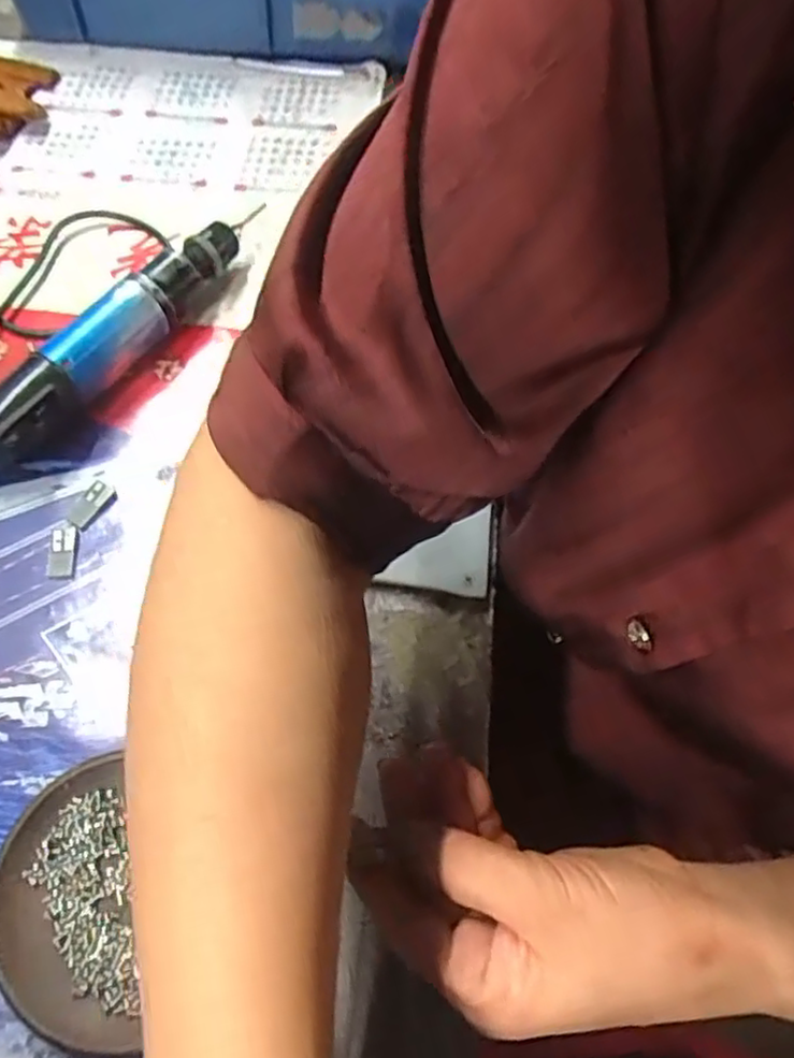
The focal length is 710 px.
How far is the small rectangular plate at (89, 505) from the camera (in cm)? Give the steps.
Endpoints: (110, 485), (70, 525)
True size ≈ 3.1 cm
Apparent size = √((110 − 70)² + (525 − 485)²) = 57 px
Distance from the camera = focal length × true size ÷ apparent size = 710 × 3.1 ÷ 57 = 38.6 cm
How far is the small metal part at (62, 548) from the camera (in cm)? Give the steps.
Endpoints: (66, 524), (58, 579)
True size ≈ 3.0 cm
Apparent size = √((66 − 58)² + (579 − 524)²) = 56 px
Distance from the camera = focal length × true size ÷ apparent size = 710 × 3.0 ÷ 56 = 38.0 cm
